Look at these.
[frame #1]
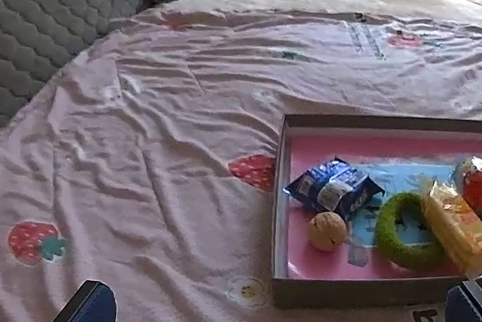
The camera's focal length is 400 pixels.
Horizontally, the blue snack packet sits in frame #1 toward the right.
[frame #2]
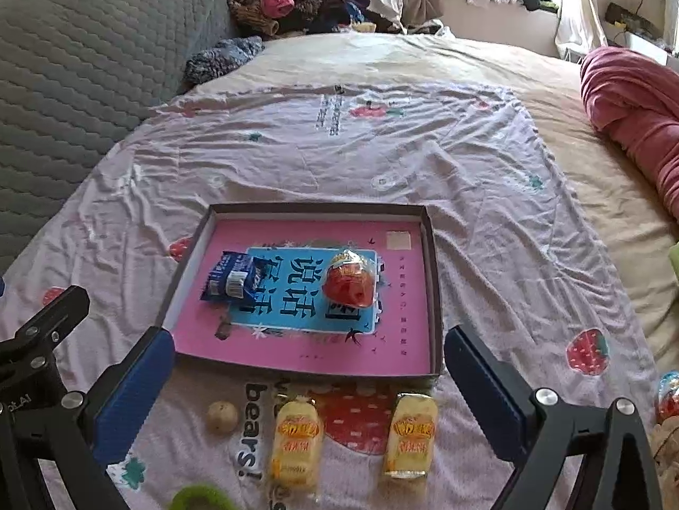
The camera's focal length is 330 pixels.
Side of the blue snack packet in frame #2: left.
